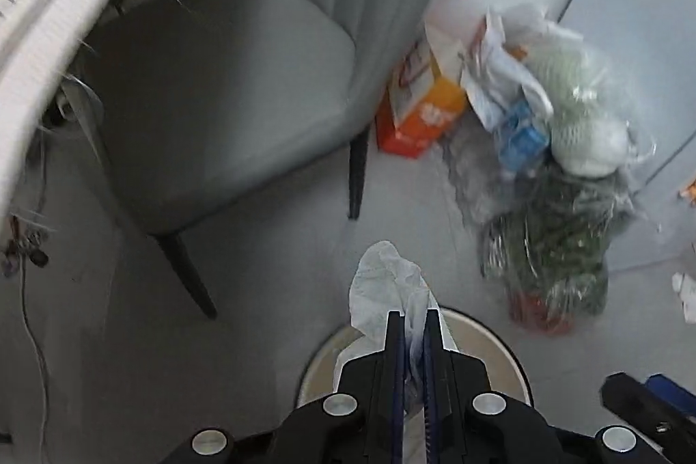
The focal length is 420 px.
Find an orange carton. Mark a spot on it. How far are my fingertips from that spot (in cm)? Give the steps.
Where the fingertips would meet: pixel (407, 327), depth ≈ 13.1 cm
Orange carton: pixel (426, 99), depth ≈ 87.8 cm
Forward = object depth − fingertip depth = 87.8 − 13.1 = 74.7 cm
Right of the fingertips ≈ 3.9 cm
Down from the fingertips ≈ -28.9 cm
Total distance = √(forward² + right² + down²) = √(74.7² + 3.9² + (-28.9)²) = 80.2 cm
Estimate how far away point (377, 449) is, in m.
0.07
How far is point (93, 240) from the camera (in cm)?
75.2
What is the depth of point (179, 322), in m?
0.73
